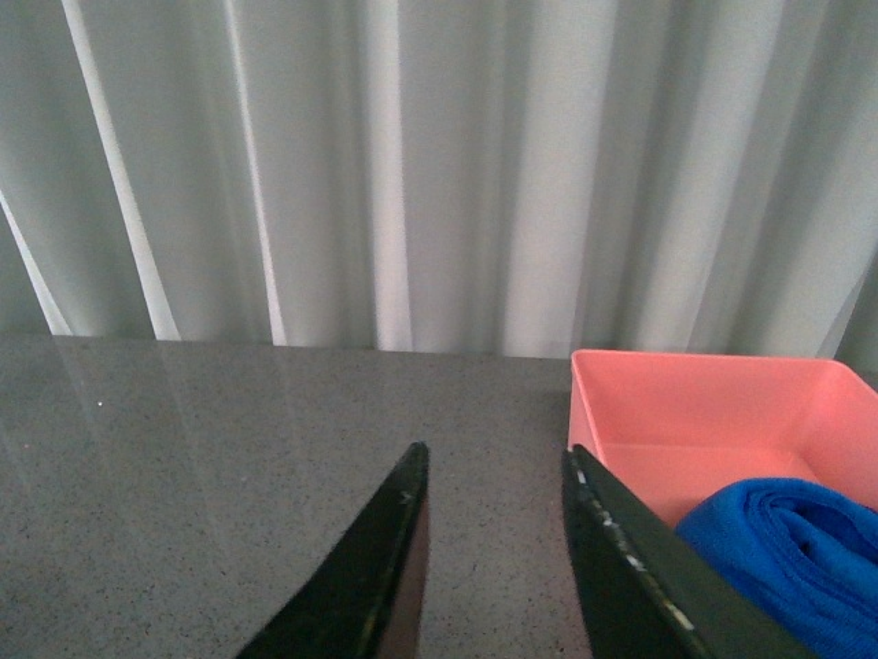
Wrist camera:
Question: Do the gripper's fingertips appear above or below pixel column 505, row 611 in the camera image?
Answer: The gripper's fingertips appear above pixel column 505, row 611 in the camera image.

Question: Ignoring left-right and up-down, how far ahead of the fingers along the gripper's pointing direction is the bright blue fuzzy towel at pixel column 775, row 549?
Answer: Close to 15.2 centimetres.

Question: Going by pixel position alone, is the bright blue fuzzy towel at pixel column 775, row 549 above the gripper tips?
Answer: No.

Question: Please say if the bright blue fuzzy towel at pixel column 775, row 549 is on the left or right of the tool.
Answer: It's right for the bright blue fuzzy towel at pixel column 775, row 549.

